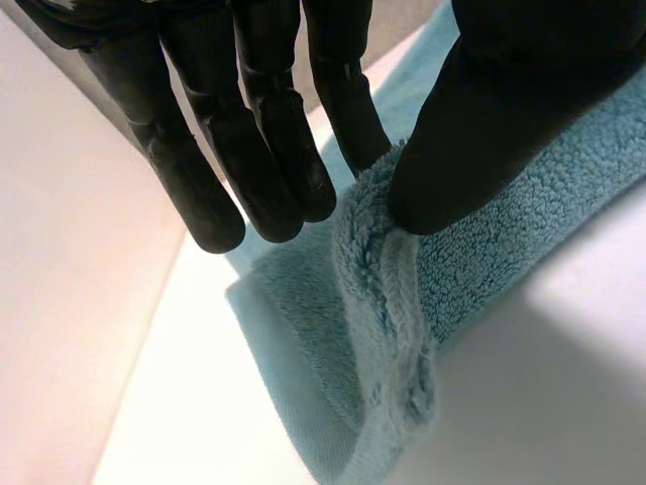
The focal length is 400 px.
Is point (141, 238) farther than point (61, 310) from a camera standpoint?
Yes

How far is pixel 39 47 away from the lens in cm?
58.9

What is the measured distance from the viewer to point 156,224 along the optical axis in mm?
564

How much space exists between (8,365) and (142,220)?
0.276 m

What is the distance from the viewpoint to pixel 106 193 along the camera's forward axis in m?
0.504

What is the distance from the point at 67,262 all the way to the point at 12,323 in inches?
3.43

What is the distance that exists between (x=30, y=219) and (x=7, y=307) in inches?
4.02

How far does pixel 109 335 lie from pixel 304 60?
0.513 m

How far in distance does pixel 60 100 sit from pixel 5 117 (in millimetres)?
134

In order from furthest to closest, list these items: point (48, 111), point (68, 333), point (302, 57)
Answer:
1. point (302, 57)
2. point (48, 111)
3. point (68, 333)

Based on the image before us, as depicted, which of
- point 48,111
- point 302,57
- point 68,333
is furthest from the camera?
point 302,57

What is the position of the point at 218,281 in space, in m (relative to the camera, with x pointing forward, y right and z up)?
(0.379, -0.101, -0.034)

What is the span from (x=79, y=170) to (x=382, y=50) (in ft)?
1.638

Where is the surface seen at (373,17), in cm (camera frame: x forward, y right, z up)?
(64.2, 8.2, 37.2)

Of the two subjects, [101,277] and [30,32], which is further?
[30,32]

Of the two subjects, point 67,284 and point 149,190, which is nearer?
point 67,284

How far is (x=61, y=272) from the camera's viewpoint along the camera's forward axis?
366 mm

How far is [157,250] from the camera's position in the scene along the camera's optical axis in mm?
523

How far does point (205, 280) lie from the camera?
0.401 meters

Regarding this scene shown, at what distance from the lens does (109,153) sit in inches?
22.53

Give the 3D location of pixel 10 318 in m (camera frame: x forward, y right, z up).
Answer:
(0.303, -0.242, -0.056)

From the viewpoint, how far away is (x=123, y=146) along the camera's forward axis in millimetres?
627

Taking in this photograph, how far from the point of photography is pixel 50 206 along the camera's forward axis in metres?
0.402
